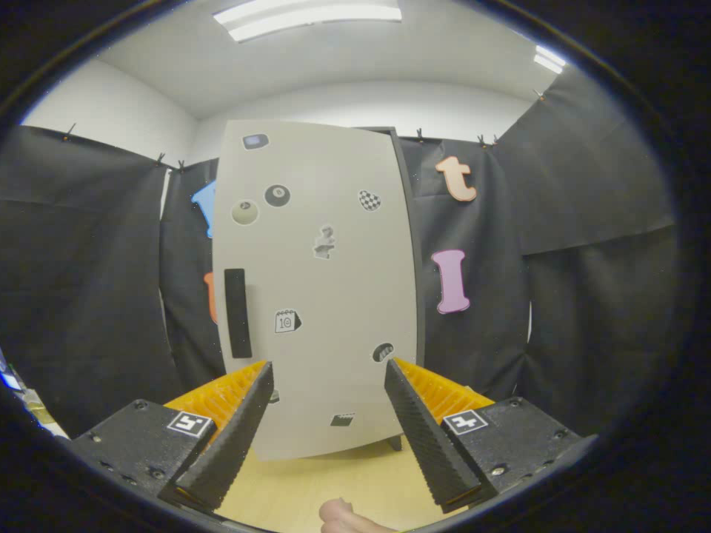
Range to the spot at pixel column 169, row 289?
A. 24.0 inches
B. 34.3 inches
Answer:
B
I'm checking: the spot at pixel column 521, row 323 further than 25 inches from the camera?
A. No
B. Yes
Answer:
B
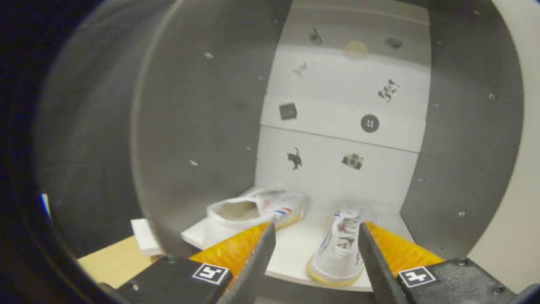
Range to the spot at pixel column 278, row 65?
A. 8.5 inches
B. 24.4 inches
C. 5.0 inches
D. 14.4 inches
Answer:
D
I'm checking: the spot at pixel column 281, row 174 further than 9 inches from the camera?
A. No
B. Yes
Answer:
B
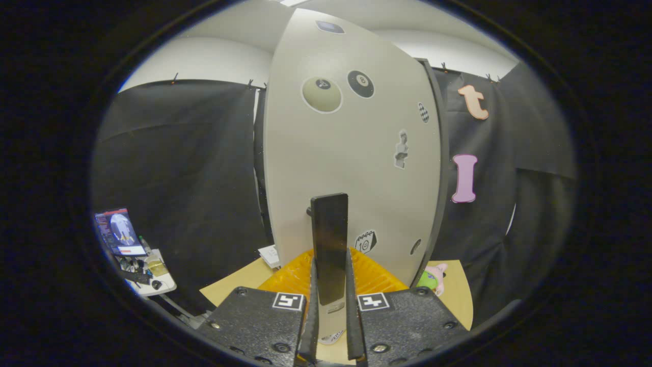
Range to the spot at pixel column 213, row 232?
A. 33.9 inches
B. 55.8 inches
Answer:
A
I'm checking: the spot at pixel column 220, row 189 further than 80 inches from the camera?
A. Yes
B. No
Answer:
B
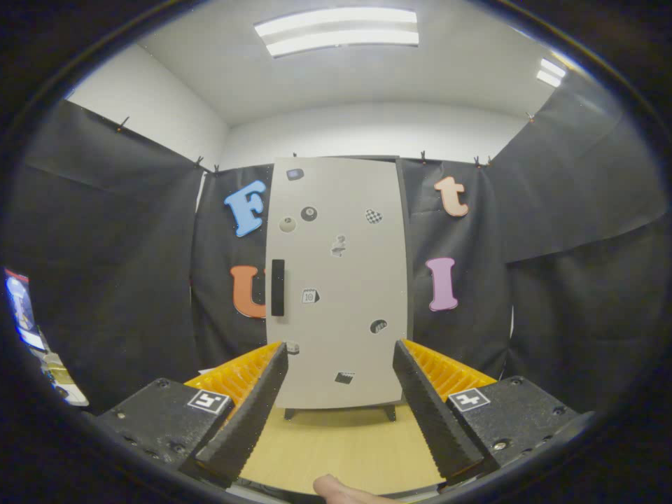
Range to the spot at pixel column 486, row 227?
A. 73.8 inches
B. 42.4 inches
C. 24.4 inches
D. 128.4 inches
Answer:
B
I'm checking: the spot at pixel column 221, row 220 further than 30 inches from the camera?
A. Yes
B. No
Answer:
A
